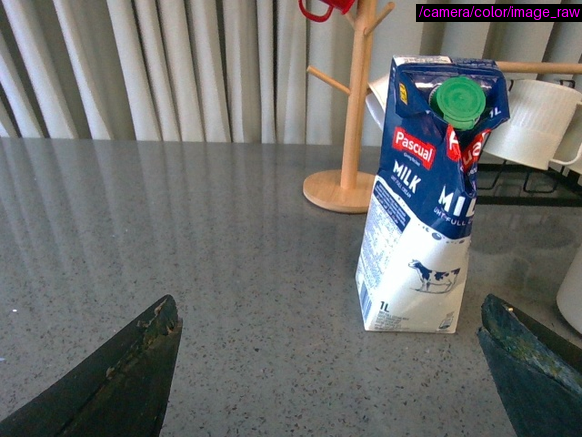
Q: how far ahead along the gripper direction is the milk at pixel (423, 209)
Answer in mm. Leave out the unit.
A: 130
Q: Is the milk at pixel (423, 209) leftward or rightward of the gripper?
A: right
